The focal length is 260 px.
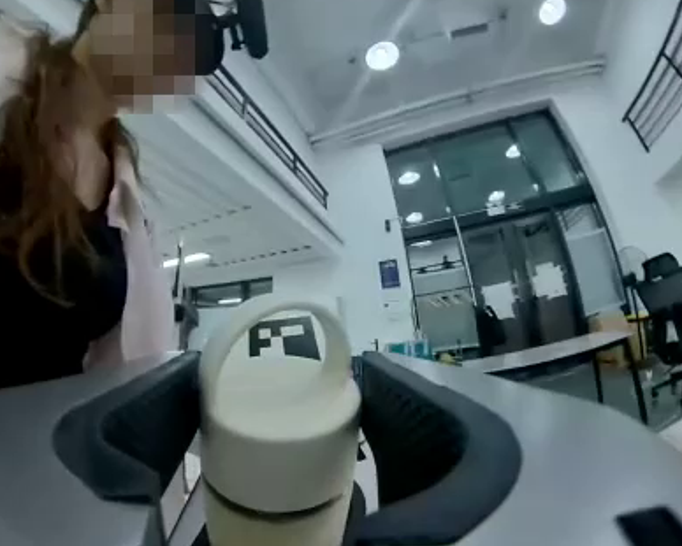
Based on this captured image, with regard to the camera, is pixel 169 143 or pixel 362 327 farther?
pixel 362 327

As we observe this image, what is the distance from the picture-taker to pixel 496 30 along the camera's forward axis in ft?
10.398

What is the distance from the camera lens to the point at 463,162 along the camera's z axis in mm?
4669

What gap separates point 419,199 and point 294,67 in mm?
3251

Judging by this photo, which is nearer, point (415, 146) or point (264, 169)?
point (264, 169)

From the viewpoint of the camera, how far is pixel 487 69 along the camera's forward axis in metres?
3.915

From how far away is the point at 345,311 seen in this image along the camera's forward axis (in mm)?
4523

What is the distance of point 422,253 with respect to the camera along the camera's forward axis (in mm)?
4544

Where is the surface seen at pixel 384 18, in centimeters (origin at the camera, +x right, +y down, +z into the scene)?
(88.0, -378.9, 299.3)

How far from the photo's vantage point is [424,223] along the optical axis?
466.0 centimetres

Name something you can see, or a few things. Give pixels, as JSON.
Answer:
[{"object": "lid", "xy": [276, 418]}]

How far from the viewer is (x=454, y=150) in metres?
4.758

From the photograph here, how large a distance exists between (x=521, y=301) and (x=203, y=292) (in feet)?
19.591

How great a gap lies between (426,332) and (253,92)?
14.585 ft

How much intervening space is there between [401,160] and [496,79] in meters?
2.507

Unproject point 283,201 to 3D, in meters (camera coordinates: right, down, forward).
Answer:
(-0.603, -0.771, 2.727)

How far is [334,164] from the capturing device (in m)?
5.160

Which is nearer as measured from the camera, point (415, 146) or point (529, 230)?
point (529, 230)
